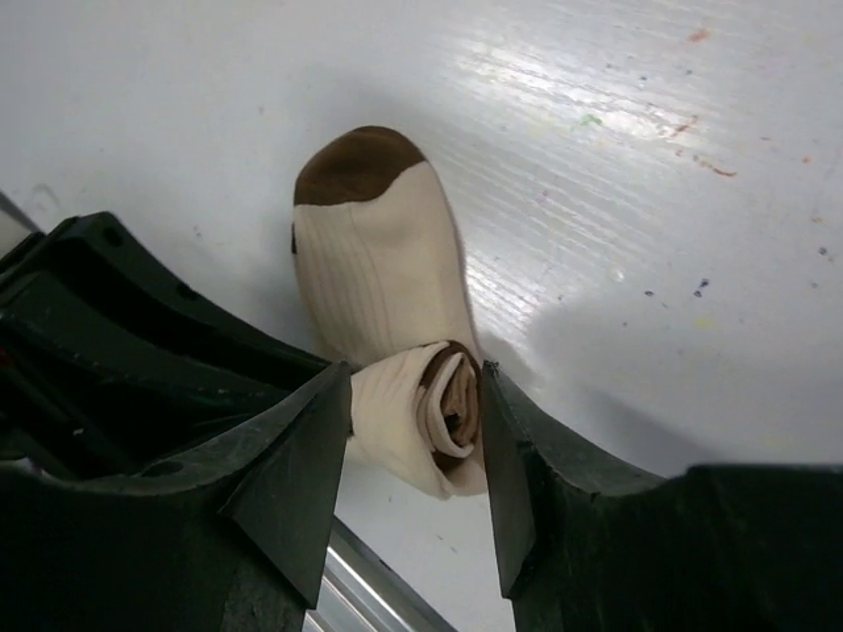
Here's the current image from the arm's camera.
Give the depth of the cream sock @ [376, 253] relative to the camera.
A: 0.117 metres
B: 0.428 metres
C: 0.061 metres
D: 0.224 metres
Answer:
D: 0.224 metres
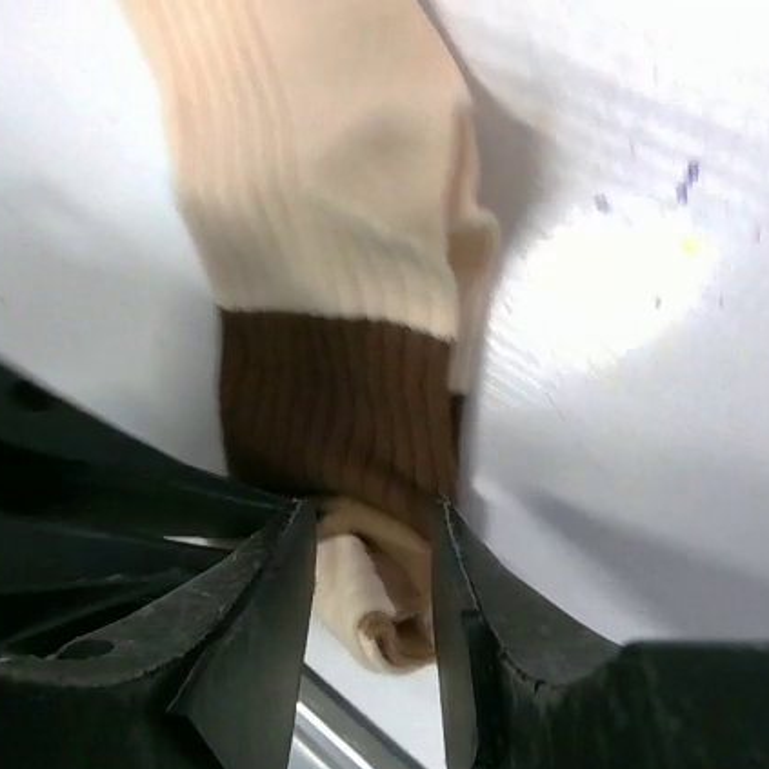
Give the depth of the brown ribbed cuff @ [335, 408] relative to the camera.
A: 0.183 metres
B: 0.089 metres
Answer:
A: 0.183 metres
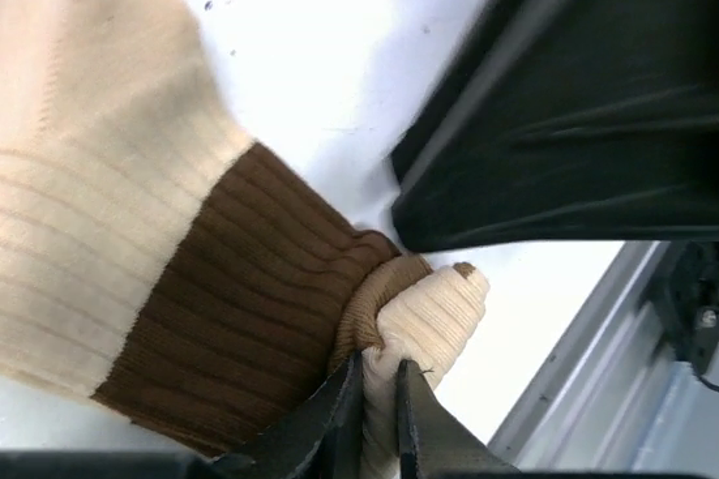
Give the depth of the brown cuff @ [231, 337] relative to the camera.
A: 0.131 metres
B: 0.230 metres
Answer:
A: 0.131 metres
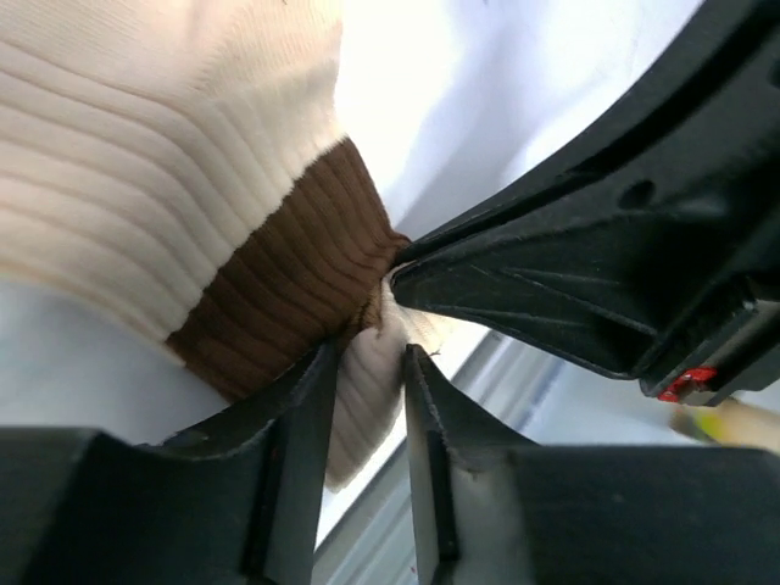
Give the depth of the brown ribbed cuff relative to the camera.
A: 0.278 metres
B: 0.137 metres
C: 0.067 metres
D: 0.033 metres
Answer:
B: 0.137 metres
